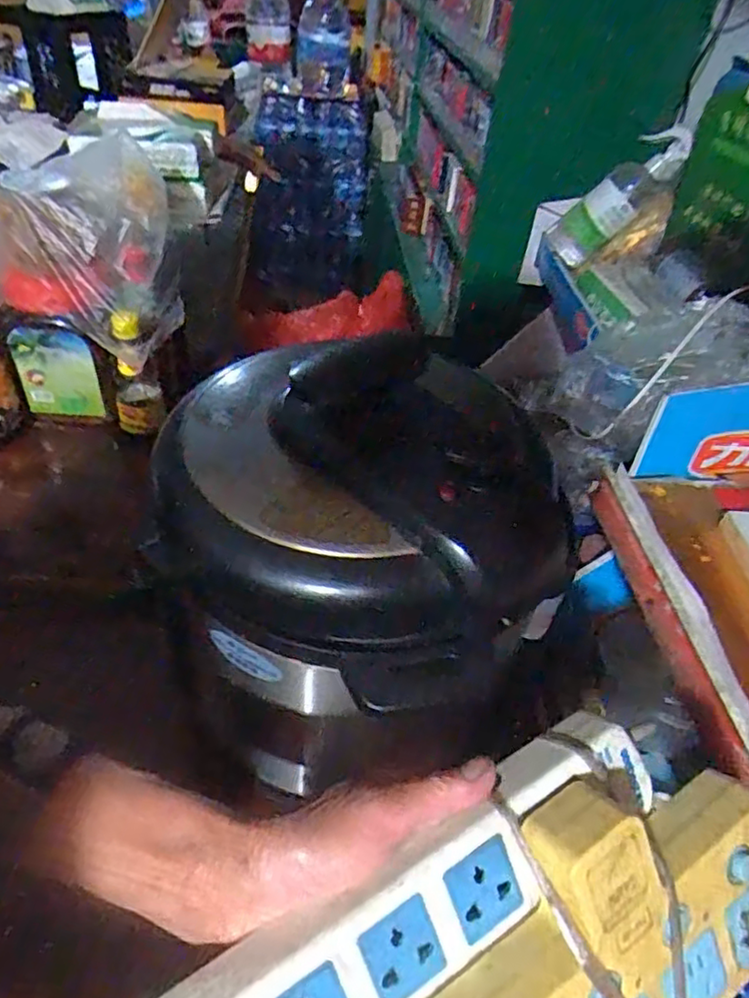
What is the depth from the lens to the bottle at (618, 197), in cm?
91.2
